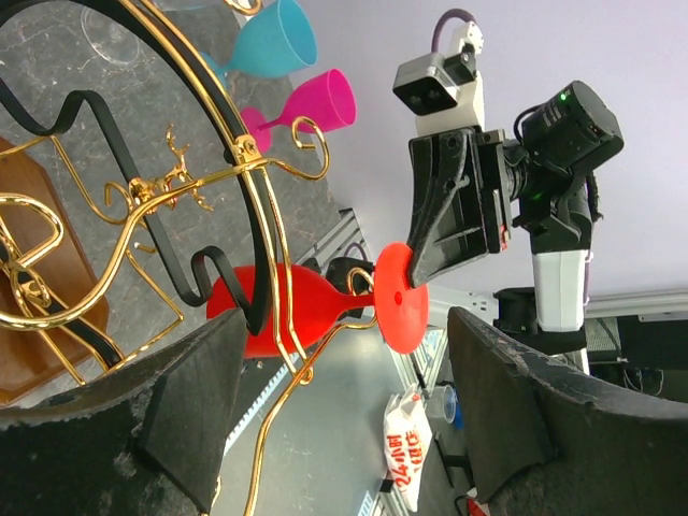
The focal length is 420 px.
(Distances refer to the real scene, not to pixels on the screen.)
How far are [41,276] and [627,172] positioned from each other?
0.828m

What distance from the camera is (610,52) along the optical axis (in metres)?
0.633

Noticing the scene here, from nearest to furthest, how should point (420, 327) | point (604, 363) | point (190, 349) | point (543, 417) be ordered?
point (543, 417) → point (190, 349) → point (420, 327) → point (604, 363)

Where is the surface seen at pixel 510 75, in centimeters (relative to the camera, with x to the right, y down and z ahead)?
(26.7, -30.4, 69.8)

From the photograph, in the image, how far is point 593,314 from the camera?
2.687 ft

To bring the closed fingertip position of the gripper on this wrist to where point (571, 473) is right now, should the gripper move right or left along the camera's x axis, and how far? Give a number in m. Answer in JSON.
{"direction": "right", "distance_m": 0.036}

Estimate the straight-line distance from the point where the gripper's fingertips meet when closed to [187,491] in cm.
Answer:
7.4

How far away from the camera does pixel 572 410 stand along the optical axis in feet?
0.209

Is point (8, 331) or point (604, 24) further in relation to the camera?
point (604, 24)

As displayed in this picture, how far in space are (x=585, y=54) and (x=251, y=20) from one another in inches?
19.92

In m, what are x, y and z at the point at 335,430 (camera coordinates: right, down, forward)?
(-0.027, 0.311, 0.750)

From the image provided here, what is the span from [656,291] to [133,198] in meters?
0.884

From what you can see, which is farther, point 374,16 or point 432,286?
point 374,16

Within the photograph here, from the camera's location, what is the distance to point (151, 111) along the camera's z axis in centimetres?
50.9

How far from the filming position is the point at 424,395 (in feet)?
3.729

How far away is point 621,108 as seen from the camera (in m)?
0.661

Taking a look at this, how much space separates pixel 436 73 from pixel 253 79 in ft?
1.583

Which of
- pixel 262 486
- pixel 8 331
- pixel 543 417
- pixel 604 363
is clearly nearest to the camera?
pixel 543 417

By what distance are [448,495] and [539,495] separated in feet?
12.327

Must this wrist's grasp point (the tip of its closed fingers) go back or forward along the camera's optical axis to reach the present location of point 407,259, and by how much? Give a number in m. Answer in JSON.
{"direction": "forward", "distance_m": 0.149}

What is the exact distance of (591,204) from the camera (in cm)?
42.3

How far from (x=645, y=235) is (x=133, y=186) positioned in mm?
817

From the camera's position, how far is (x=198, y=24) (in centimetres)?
60.4

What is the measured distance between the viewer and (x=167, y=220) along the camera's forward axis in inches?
19.97

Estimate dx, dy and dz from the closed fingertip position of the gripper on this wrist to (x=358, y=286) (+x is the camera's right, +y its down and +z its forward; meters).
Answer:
(0.013, 0.021, 0.433)

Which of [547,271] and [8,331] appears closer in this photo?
[8,331]

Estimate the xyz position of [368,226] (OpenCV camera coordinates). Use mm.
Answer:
(39, -70, 947)
